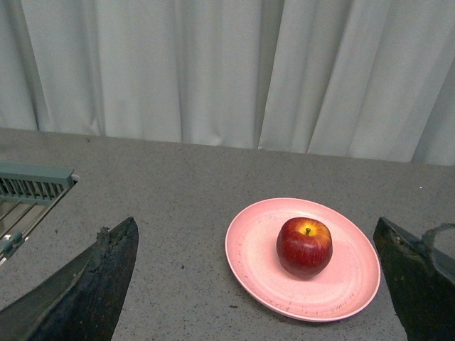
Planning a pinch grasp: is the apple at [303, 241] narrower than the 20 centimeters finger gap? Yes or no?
Yes
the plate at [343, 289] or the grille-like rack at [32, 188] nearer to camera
The plate is closest.
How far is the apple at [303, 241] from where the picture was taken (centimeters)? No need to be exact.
About 38 centimeters.
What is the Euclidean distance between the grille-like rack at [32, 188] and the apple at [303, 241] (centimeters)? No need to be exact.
They're about 57 centimeters apart.
